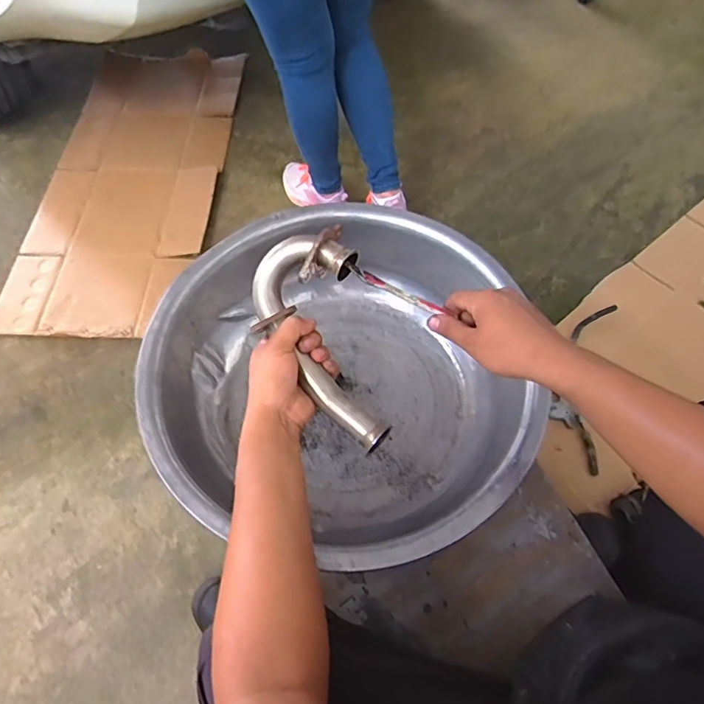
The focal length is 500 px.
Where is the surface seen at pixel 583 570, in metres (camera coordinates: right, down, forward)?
(0.298, 0.282, 0.647)

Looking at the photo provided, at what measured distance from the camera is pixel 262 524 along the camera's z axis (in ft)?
1.391

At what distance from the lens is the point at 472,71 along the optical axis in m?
1.757

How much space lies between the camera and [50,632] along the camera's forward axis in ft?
2.988

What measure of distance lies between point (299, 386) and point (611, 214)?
1268 millimetres

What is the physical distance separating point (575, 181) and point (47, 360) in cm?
151.1

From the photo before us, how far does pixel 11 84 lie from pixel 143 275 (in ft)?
2.214

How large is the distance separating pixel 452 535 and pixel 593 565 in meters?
0.258

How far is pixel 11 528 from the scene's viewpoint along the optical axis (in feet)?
3.260

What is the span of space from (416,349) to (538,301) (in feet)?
2.297

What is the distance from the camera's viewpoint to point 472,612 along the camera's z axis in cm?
62.1

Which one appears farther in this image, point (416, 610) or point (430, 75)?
point (430, 75)

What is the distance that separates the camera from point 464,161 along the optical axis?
153.5 cm

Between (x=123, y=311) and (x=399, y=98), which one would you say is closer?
(x=123, y=311)

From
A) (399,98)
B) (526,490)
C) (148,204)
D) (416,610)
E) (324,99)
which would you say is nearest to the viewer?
(416,610)

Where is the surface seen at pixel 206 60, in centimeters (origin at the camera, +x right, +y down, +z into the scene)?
(-52.0, -104.2, 179.1)

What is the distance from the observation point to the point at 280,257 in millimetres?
536

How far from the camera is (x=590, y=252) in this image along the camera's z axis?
1.383m

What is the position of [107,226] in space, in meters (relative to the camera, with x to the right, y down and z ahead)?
(-0.677, -0.347, 1.379)

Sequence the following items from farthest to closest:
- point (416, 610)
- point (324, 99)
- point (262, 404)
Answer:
point (324, 99), point (416, 610), point (262, 404)

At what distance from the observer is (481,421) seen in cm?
71.8

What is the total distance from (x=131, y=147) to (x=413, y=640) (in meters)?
1.505

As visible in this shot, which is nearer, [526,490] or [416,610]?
[416,610]
